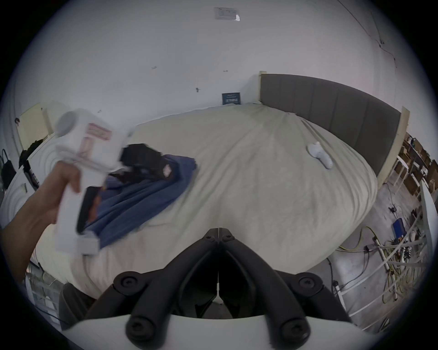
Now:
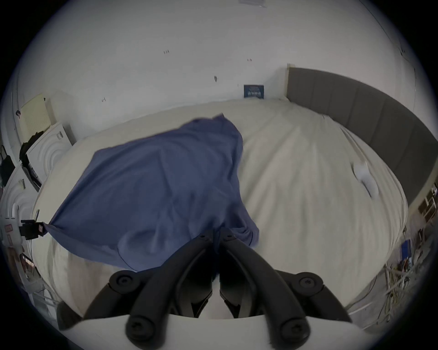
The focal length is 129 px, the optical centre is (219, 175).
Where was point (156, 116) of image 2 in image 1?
[148, 125]
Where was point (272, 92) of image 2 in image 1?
[247, 97]
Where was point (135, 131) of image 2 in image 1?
[132, 137]
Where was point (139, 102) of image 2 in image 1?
[131, 113]
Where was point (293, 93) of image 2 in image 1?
[265, 97]
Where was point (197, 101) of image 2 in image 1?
[182, 111]
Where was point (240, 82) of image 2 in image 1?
[218, 91]
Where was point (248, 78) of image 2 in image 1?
[226, 87]
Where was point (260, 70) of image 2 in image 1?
[236, 79]
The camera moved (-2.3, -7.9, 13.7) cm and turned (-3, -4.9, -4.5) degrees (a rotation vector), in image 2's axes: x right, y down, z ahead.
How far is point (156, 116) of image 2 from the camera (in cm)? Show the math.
Match in image 1: (148, 125)
Lens distortion: too large to triangulate
Estimated depth ≈ 68.3 cm
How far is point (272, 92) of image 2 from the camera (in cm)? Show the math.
Match in image 1: (247, 97)
Lens distortion: too large to triangulate
Estimated depth ≈ 90.9 cm
